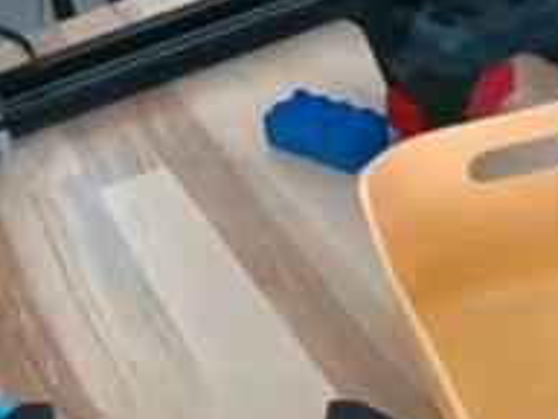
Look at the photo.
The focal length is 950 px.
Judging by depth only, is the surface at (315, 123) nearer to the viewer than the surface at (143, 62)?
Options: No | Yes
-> Yes
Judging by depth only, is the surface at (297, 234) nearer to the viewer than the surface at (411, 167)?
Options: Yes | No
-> No
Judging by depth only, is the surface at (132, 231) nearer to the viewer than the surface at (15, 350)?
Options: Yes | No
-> No
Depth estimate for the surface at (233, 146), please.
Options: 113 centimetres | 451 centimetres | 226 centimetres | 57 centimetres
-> 57 centimetres
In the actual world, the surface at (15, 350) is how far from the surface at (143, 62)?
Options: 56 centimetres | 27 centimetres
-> 27 centimetres
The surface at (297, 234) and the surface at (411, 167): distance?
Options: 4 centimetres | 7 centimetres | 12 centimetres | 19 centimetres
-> 12 centimetres
